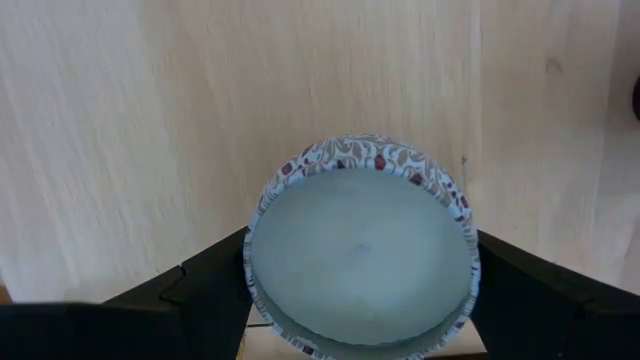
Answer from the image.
What's the z-distance of the round candle at pixel (363,258) from the camera?

around 93 mm

Tell me how far into the scene the spot at pixel (346,291) sits, measured from the camera.

around 96 mm

Note to self: check how much farther the spot at pixel (584,132) is from the camera than the spot at pixel (282,207).

around 164 mm

Say the depth of the spot at pixel (164,321).

around 53 mm

At what distance from the camera does the spot at pixel (205,33) appear?

around 104 mm

Depth reading at the spot at pixel (98,121)?

around 115 mm

Say the depth of the spot at pixel (125,162).

around 119 mm

